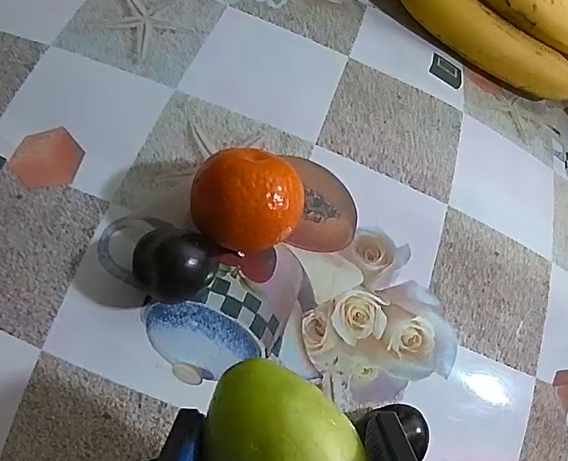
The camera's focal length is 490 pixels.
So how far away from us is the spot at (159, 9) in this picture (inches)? Estimated at 8.7 inches.
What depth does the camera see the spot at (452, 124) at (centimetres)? Depth: 24.0 centimetres.
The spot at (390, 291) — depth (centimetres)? 19.5 centimetres.
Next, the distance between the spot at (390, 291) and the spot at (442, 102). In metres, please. It comes to 0.114 metres.
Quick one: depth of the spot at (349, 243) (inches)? It's 7.8 inches away.
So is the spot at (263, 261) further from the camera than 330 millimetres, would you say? No.
